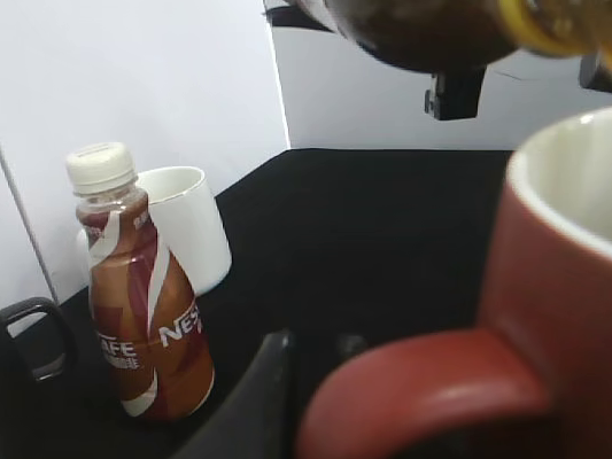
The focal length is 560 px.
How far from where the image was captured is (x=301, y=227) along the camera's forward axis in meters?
0.549

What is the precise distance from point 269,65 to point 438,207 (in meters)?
0.346

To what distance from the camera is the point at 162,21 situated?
1.883 ft

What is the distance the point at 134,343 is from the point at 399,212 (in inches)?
12.24

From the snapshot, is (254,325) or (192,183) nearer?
(254,325)

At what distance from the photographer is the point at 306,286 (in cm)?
44.8

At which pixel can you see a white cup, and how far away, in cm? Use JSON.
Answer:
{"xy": [186, 236], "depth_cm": 44.7}

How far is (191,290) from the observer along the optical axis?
33.6 centimetres

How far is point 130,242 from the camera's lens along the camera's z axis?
30.1 cm

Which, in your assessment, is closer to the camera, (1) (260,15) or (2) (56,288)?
(2) (56,288)

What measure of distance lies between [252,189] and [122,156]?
14.69 inches

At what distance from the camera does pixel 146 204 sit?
308 millimetres

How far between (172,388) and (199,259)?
0.486ft

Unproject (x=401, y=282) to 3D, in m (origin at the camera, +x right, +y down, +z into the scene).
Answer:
(0.073, 0.041, 0.433)

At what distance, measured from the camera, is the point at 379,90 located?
2.369ft

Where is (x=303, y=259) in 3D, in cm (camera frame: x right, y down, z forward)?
(-0.2, 2.6, 48.9)

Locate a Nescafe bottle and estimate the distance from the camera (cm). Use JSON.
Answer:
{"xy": [141, 301], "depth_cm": 30.6}

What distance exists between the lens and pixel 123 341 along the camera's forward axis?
1.016 ft

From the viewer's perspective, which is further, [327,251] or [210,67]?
[210,67]
